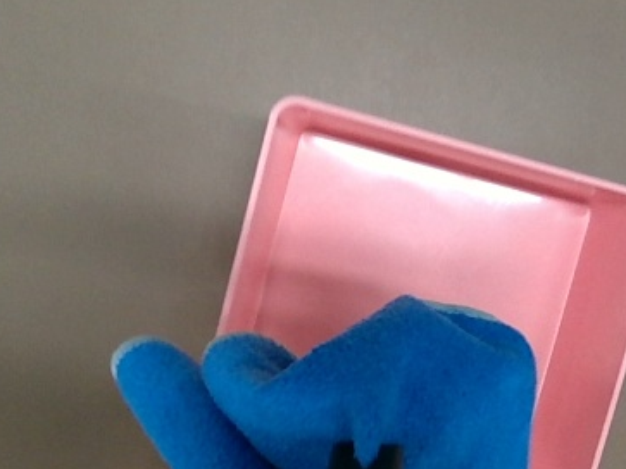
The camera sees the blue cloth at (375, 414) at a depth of 16.3 centimetres.
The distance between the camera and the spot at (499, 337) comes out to 19.9 centimetres.
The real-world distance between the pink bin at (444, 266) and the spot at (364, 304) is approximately 6.4 centimetres.
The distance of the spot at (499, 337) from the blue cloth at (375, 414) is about 5.6 centimetres.
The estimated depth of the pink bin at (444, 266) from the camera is 47.8 centimetres.
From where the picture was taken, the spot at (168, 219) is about 48.7 centimetres away.
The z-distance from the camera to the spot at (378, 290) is 48.2 centimetres.
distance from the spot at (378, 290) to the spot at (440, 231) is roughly 6.2 centimetres
